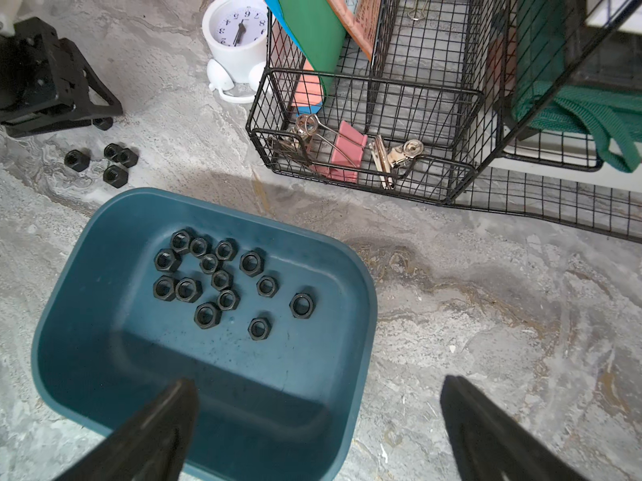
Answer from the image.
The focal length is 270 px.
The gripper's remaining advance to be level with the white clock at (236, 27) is 31.7 cm.
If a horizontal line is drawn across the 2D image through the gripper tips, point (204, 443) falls below it.
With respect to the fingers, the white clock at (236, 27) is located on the left.
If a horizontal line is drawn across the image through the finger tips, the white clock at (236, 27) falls above it.
